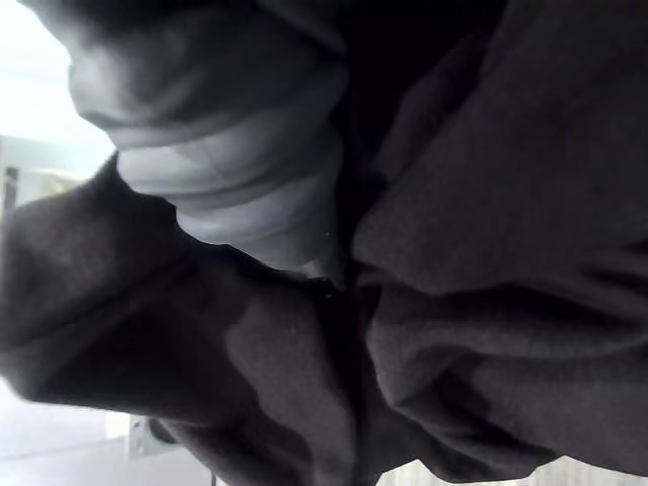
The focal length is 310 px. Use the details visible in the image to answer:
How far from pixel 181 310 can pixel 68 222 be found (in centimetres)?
3.4

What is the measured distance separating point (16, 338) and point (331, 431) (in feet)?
0.293

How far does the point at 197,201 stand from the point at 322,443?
0.089 metres

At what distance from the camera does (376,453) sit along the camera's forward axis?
4.09 inches

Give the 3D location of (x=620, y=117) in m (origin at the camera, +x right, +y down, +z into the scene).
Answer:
(0.046, -0.021, 0.045)

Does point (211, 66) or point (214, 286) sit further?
point (214, 286)

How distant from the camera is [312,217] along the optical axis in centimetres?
6.7

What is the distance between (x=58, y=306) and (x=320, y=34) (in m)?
0.080

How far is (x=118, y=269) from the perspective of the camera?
2.77 inches

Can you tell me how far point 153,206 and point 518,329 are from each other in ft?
0.286

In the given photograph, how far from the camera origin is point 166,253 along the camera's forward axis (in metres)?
0.076

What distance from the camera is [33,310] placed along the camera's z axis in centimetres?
6.9

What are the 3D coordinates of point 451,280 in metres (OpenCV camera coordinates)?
(0.030, 0.006, 0.067)

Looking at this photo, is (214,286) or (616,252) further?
(214,286)

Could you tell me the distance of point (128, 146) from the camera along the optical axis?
2.41 inches

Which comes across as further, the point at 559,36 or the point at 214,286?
the point at 214,286

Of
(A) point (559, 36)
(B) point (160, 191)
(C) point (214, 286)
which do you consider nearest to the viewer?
(A) point (559, 36)

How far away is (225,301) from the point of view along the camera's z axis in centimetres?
8.9

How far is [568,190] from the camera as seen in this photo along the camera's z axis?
2.05 inches

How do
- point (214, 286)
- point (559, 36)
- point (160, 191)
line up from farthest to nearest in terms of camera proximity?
point (214, 286)
point (160, 191)
point (559, 36)

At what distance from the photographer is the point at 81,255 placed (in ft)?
0.227

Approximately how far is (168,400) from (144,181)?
0.214 ft

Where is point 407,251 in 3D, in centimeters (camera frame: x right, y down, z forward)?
(2.0, -0.1, 6.8)
